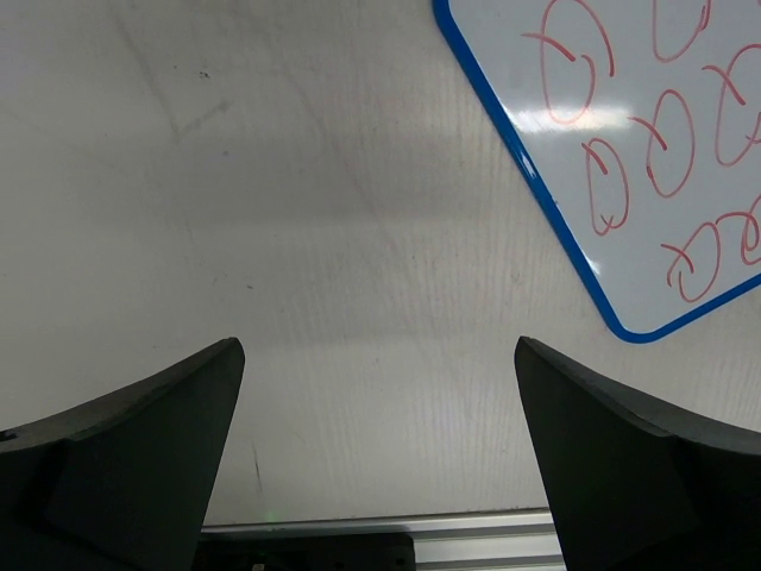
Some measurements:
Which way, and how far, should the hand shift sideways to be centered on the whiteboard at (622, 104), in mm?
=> With respect to the gripper tips, the lateral displacement of the whiteboard at (622, 104) is 111 millimeters right.
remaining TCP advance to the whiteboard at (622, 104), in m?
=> The approach-axis offset between the TCP and the whiteboard at (622, 104) is 0.112 meters.
